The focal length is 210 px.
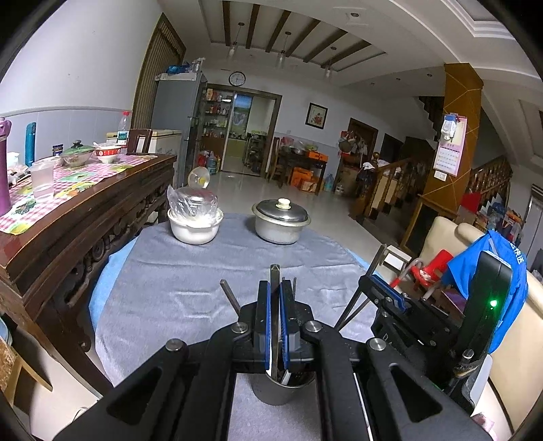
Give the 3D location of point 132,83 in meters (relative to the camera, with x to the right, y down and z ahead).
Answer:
(-1.575, -1.706, 1.505)

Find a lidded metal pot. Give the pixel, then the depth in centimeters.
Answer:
(280, 220), 69.5 centimeters

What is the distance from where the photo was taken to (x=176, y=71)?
205.2 cm

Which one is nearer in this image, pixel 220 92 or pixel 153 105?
pixel 153 105

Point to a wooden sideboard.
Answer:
[85, 210]

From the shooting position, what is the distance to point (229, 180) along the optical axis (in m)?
3.965

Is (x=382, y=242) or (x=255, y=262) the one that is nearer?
(x=255, y=262)

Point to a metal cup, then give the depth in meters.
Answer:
(281,386), 0.208 meters

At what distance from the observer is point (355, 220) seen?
3.346 meters

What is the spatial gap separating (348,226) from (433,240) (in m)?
1.525

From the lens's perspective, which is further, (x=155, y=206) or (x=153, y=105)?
(x=153, y=105)

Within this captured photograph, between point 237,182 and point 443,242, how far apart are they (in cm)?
351.7

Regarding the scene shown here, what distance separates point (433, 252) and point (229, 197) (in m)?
2.709

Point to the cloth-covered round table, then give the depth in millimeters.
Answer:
[190, 271], 509 millimeters

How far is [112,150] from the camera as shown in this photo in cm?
57.4

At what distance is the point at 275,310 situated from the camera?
0.129m

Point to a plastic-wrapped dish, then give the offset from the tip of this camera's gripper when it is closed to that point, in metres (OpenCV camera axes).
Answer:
[195,220], offset (-0.220, -0.071, 0.447)

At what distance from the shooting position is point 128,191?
52.1 cm

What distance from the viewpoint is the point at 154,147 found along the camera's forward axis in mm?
1456

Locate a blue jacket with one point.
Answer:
(517, 288)

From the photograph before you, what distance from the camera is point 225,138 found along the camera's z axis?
4.361 m

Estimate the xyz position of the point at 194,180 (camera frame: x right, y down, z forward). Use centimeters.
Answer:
(-101.3, -69.0, 257.6)

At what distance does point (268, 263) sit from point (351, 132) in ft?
17.162
